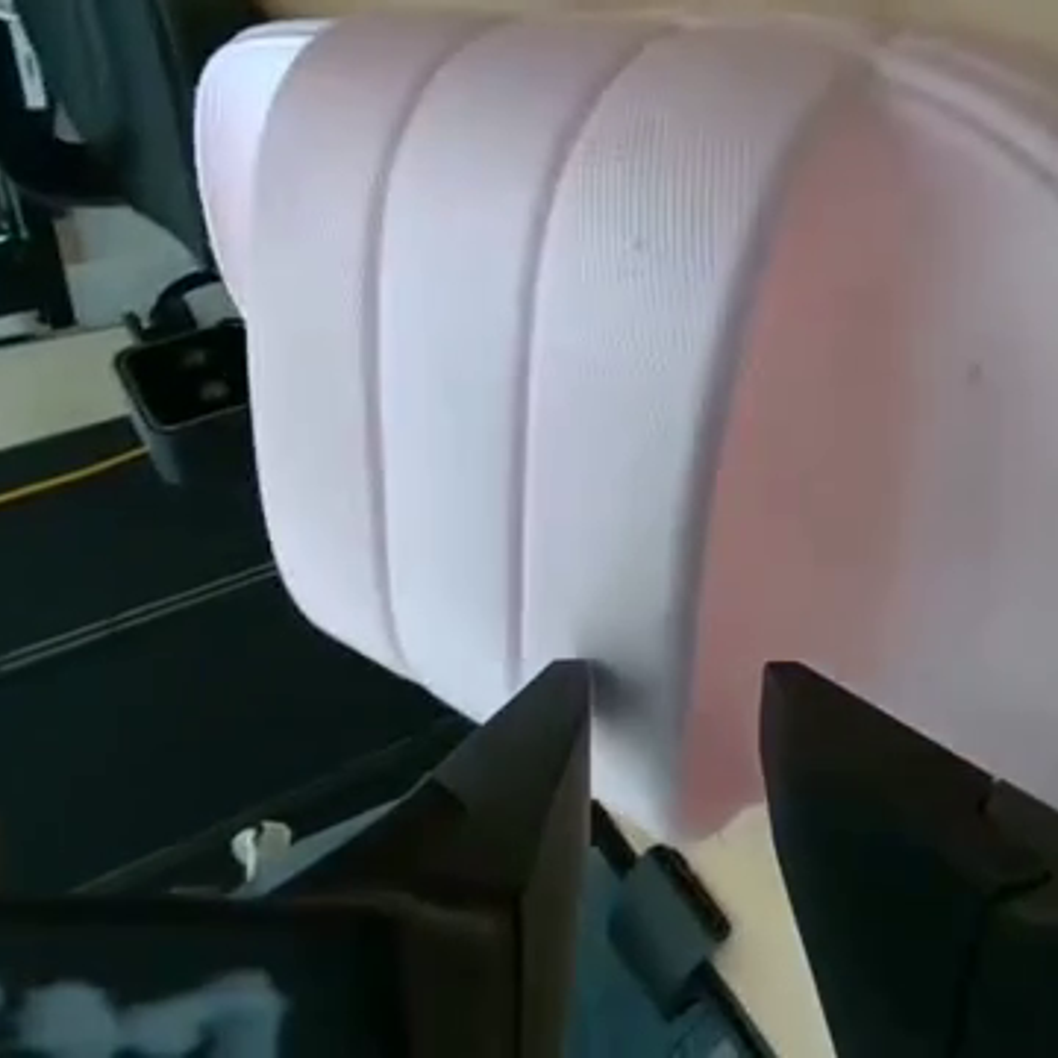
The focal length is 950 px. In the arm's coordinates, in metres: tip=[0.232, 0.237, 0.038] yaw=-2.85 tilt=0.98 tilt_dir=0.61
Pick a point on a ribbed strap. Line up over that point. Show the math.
Ribbed strap: at (648, 706)
Where the gripper would land: (672, 696)
Error right in the picture ≈ 0.001 m
Error up in the picture ≈ 0.002 m
Picture right, in the arm's axes = (cos(yaw), sin(yaw)) = (cos(-2.85), sin(-2.85)) = (-0.958, -0.287)
Picture up, in the arm's axes = (-sin(yaw), cos(yaw)) = (0.287, -0.958)
Move = error right * picture right + error up * picture up = 0.001 * (-0.958, -0.287) + 0.002 * (0.287, -0.958) = (0.000, -0.002) m
Goal = tip + move = (0.232, 0.237) + (0.000, -0.002) = (0.232, 0.235) m
Distance to move = sqrt(0.000^2 + (-0.002)^2) = 0.002 m
Lined up already (within 0.02 m)? 0.002 < 0.02, so yes
